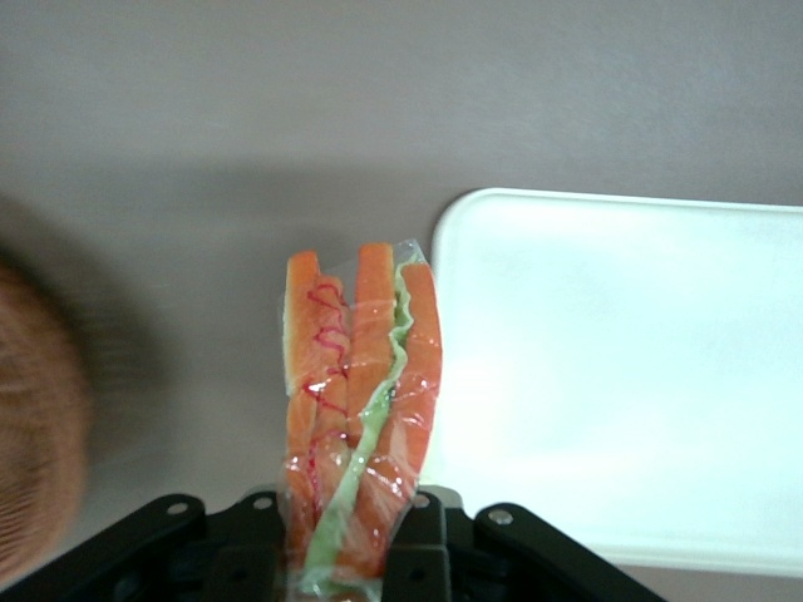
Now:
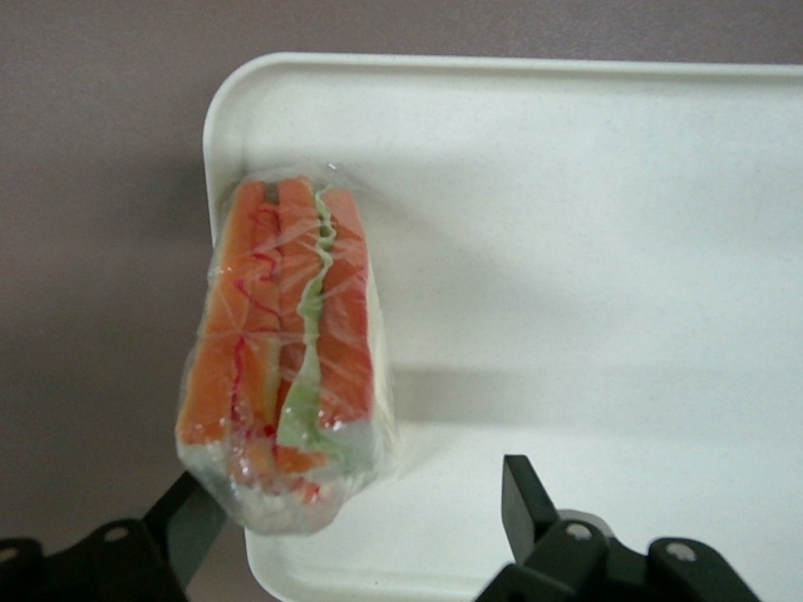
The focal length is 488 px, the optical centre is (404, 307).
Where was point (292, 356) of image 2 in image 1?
moved
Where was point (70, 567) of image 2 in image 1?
on the gripper
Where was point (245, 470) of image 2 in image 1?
moved
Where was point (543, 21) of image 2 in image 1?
[652, 167]
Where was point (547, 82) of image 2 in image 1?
[651, 202]
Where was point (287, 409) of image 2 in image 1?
moved
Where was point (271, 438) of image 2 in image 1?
moved
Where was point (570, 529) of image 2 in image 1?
on the gripper
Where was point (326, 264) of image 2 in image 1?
moved
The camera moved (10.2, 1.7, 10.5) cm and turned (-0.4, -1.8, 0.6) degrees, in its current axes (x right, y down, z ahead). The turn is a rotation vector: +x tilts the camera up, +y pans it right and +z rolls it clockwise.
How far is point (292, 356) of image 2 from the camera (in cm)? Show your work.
In image 1: it moved, so can't triangulate
Depth by eye ≈ 13.1 cm
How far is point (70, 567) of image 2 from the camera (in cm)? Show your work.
In image 1: it moves with the camera, so can't triangulate
Depth by eye ≈ 10.1 cm
